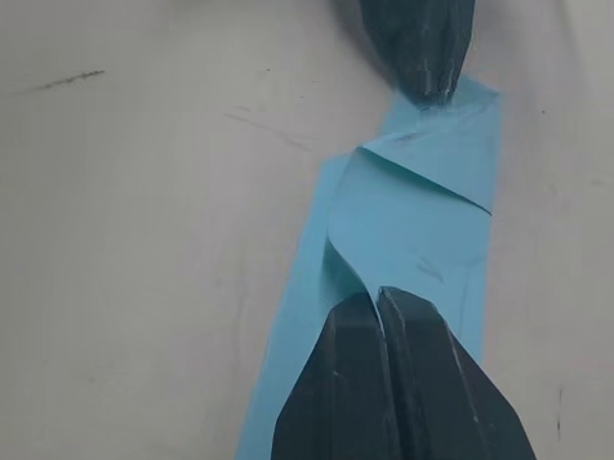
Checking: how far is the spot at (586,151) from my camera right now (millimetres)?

143 mm

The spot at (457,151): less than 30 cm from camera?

yes

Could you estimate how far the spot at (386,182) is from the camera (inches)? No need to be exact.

5 in

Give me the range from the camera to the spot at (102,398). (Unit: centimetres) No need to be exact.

8 cm

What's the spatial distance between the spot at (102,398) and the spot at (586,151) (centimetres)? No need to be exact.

14 cm

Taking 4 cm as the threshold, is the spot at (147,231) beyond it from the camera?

yes

